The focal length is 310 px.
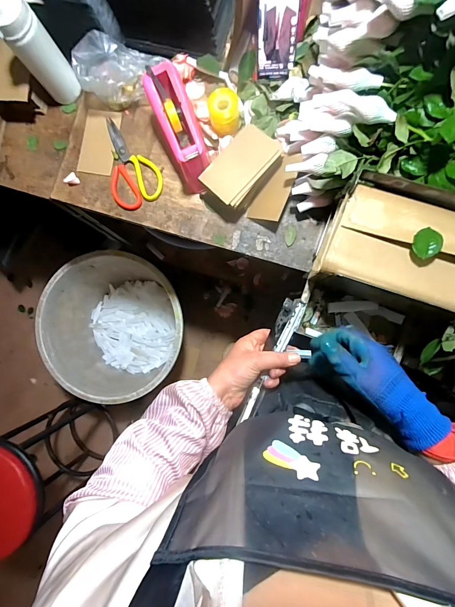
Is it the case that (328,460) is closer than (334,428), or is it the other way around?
(328,460)

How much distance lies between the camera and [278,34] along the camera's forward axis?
61.2cm

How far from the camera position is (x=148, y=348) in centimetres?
134.4

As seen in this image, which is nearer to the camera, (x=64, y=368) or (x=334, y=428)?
(x=334, y=428)

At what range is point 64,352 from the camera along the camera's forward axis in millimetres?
1241

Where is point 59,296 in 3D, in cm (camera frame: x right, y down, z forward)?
(-64.4, -2.5, 115.7)

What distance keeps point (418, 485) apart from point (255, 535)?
0.144m

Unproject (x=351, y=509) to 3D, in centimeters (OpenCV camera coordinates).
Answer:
(9.5, 15.8, 23.5)

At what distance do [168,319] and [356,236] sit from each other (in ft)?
3.192

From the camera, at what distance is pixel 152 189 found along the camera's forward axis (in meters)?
0.665

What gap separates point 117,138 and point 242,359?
1.842 ft

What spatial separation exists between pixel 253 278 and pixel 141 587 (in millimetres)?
992

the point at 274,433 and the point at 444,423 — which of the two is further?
the point at 444,423

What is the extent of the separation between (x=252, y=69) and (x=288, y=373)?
62.4 cm

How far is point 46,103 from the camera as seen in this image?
2.258 ft

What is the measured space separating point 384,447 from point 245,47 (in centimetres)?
77.0

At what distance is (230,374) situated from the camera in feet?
1.350

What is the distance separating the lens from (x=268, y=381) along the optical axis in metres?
0.428

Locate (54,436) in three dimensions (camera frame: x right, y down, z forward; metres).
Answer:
(-0.838, 0.642, 1.432)

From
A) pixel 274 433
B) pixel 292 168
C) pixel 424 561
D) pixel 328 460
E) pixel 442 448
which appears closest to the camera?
pixel 424 561

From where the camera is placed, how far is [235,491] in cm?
25.0

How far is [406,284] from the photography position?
47.4 cm

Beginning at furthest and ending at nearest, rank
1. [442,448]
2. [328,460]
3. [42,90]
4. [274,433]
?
1. [42,90]
2. [442,448]
3. [274,433]
4. [328,460]
